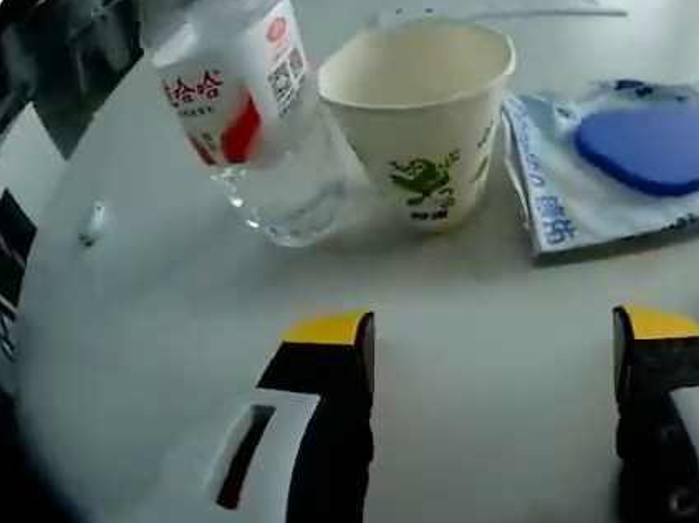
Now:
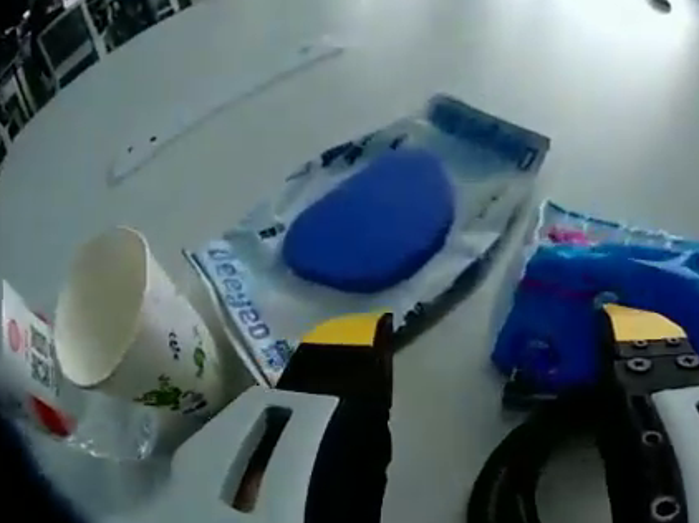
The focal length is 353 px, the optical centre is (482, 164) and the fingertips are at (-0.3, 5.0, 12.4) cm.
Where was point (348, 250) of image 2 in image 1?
[637, 155]
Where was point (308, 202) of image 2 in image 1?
[601, 108]
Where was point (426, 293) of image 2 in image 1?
[697, 211]
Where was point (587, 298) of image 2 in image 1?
out of view
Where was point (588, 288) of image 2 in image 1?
out of view
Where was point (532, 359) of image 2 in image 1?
out of view
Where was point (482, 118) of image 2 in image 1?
out of view
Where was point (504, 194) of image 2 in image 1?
out of view
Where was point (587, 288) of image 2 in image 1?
out of view
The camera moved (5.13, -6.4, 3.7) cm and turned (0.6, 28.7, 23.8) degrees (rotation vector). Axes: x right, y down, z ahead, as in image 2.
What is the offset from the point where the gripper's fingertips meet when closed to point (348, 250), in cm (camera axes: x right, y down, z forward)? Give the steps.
Same point in image 1: (637, 155)
Lens distortion: too large to triangulate
Depth by eye ≈ 17.1 cm
Right of the camera ≈ -7.0 cm
Down from the camera ≈ 4.5 cm
Offset = (right, down, depth) − fingertips = (-7.0, 4.5, 17.1) − (-0.3, 5.0, 12.4) = (-6.7, -0.5, 4.7) cm
Between the fingers? no
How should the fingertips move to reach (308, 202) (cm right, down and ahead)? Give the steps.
Same point in image 1: (601, 108)
Lens distortion: too large to triangulate
Depth by eye ≈ 19.5 cm
Right of the camera ≈ -10.6 cm
Down from the camera ≈ 2.3 cm
Offset = (right, down, depth) − fingertips = (-10.6, 2.3, 19.5) − (-0.3, 5.0, 12.4) = (-10.3, -2.7, 7.1) cm
Between the fingers? no
